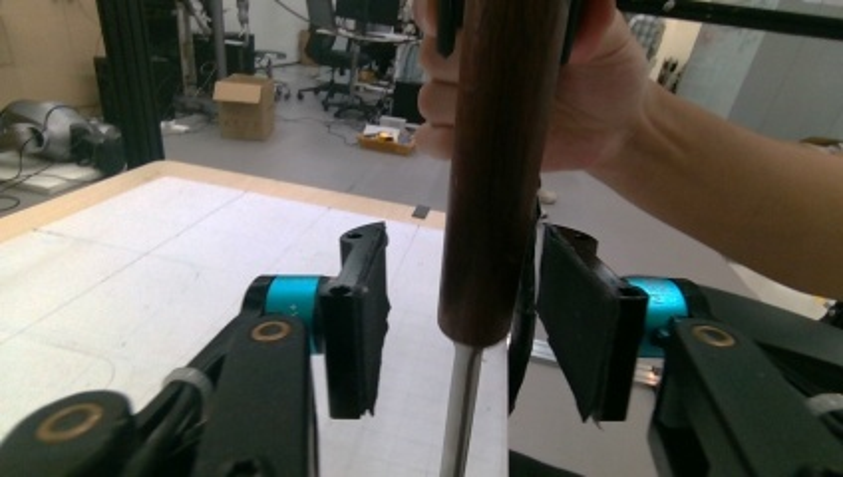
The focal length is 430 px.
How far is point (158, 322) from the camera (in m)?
0.355
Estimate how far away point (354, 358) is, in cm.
7.8
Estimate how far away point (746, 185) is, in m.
0.223
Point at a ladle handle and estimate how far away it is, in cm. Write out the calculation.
Position in the image: (498, 179)
Edge pixels: (452, 166), (537, 175)
Size in the image = √((537 − 452)² + (175 − 166)²) = 85 px
Actual size ≈ 1.7 cm
Depth = focal length × actual size ÷ size in the image = 430 × 1.7 ÷ 85 = 8.6 cm
